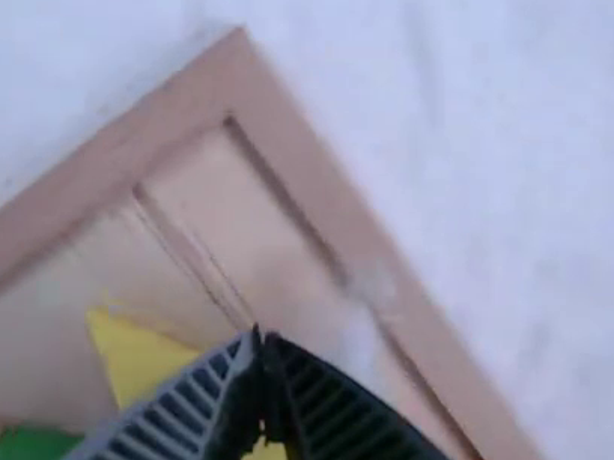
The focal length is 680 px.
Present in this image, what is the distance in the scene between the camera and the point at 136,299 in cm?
13.1

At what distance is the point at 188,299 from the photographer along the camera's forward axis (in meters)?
0.131

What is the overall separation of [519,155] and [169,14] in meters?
0.065

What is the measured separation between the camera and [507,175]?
0.121 meters

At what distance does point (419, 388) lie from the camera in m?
0.134

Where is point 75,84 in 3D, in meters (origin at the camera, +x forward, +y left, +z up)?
(0.119, 0.040, 0.025)

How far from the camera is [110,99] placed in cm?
11.9

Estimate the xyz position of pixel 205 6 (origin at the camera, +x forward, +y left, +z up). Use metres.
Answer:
(0.113, 0.017, 0.037)

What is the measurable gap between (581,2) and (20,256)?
109 millimetres

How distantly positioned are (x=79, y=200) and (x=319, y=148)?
0.045 m

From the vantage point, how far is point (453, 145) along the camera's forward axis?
119mm

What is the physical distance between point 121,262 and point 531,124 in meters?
0.079

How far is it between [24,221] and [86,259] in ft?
0.043

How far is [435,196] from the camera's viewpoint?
122mm

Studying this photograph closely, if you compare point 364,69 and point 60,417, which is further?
point 60,417

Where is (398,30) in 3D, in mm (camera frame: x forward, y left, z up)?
(113, -15, 33)

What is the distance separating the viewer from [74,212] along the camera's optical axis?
125 millimetres

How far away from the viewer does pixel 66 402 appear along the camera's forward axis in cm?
13.9
